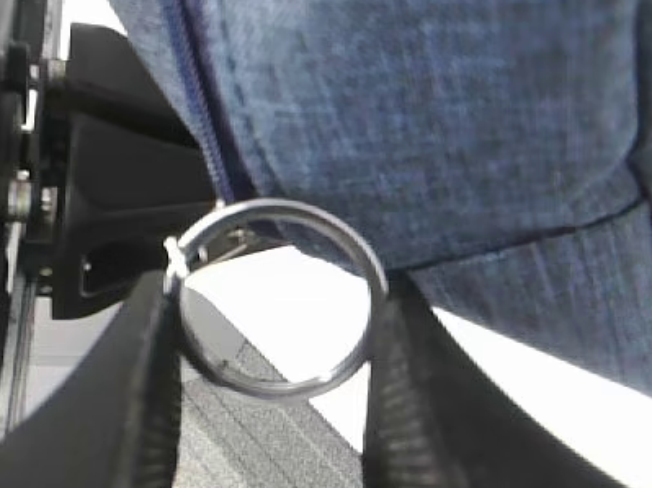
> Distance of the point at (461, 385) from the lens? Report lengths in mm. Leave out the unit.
89
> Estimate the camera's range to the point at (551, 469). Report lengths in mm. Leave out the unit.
75
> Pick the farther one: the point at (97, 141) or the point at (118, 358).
point at (97, 141)
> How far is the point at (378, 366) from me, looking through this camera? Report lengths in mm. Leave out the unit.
101
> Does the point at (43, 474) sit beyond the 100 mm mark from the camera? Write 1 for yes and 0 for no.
0
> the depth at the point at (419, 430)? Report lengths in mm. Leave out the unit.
82
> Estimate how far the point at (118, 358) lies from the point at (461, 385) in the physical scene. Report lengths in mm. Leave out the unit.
38
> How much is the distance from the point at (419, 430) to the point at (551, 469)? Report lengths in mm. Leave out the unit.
13
